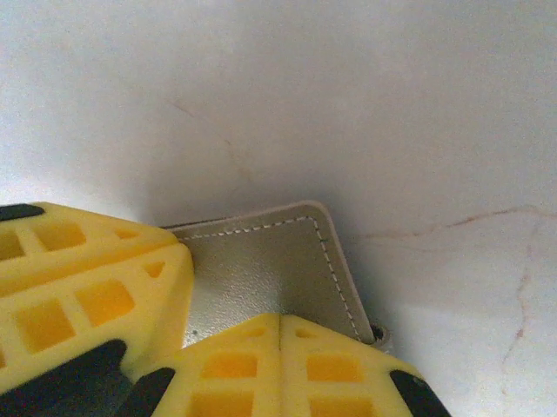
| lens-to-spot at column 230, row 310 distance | 108 mm |
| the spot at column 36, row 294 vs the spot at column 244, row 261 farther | the spot at column 244, row 261 |
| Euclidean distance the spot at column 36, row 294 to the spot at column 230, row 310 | 54 mm |
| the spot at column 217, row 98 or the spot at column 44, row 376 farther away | the spot at column 217, row 98 |
